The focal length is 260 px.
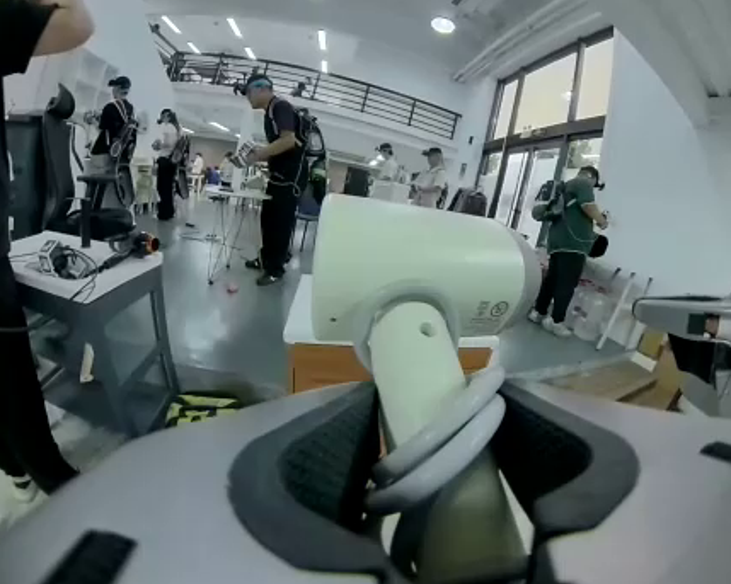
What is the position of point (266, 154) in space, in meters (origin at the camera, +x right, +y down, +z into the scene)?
(-0.728, -0.929, 1.651)

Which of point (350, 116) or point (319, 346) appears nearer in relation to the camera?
point (319, 346)

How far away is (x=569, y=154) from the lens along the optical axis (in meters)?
2.705

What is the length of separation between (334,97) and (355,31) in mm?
1978

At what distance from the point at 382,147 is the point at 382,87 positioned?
117.48 inches

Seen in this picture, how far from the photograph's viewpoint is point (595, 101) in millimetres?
2075

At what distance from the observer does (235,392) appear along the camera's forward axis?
0.982 metres

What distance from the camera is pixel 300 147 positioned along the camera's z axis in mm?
1778

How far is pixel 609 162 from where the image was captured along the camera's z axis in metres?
1.835

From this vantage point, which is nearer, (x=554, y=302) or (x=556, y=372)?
(x=556, y=372)

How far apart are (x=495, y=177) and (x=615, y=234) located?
3.230 metres

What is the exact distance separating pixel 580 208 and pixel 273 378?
92.95 inches

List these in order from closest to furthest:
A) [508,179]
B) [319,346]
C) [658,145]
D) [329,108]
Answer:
[319,346] < [658,145] < [508,179] < [329,108]

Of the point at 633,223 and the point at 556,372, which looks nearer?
the point at 556,372

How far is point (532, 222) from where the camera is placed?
3522mm

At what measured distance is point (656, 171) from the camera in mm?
1290

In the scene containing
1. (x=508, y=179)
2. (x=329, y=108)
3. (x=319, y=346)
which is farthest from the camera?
(x=329, y=108)

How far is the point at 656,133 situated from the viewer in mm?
1199

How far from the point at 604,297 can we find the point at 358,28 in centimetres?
753.1

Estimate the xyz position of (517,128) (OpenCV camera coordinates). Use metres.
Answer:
(2.896, -3.275, 3.854)

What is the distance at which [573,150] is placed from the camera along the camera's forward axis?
2.641 meters

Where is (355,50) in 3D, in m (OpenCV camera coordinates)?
(-0.625, -6.003, 4.926)

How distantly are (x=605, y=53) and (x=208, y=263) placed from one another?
18.769ft
